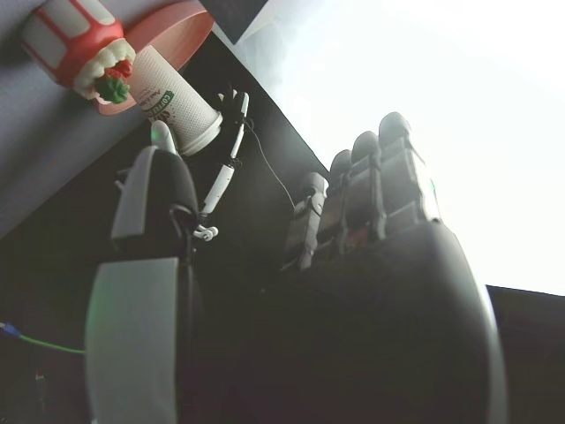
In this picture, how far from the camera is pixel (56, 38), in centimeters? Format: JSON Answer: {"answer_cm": 18.1}
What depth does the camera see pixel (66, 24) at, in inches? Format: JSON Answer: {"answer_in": 7.1}
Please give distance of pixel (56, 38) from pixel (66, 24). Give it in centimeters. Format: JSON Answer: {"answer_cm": 1.1}
